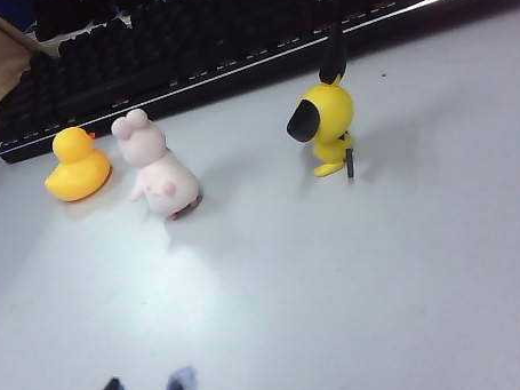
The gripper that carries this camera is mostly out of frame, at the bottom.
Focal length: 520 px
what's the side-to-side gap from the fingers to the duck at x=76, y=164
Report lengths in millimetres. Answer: left 81 mm
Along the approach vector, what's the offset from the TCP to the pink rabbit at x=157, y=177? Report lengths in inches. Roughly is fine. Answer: about 8 in
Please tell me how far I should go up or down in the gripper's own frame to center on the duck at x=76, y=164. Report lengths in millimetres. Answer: down 103 mm
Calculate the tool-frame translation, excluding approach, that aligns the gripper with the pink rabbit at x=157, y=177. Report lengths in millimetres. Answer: left 16 mm, down 76 mm
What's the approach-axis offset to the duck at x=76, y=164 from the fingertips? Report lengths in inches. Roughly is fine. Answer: about 10 in
